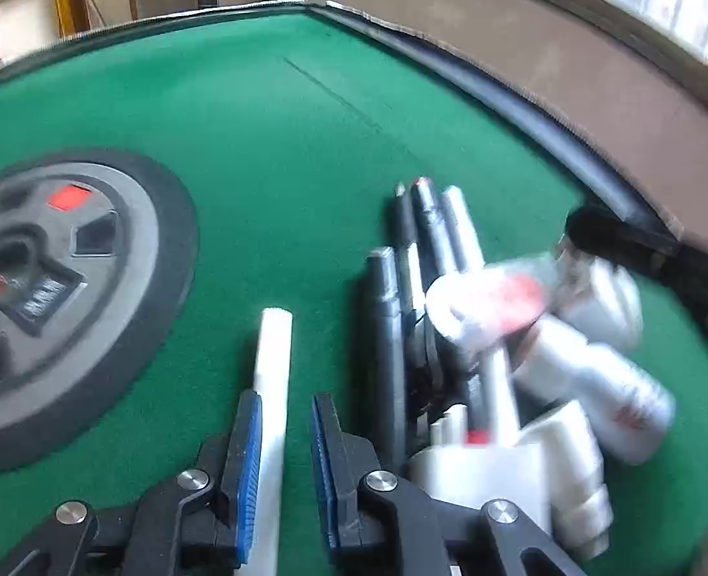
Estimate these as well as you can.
[request] Estimate the distance between the camera and the green worktop at pixel (276,112). In millimetres, please. No need to be exact. Number only.
[reply] 279
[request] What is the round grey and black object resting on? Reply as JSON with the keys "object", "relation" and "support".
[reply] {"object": "round grey and black object", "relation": "on", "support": "green table"}
[request] How much distance separates the camera from the point at (84,310)? In millimetres, please. No need to be exact. Number only.
[reply] 150
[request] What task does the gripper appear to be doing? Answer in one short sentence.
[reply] It seems to be lining up to pick up a white stick.
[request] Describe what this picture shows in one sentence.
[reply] A black two-fingered gripper reaches over a green table that holds a white stick, a cluster of pens and small white items, and a round grey and black object.
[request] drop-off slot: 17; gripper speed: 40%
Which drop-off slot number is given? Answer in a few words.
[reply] Slot 17
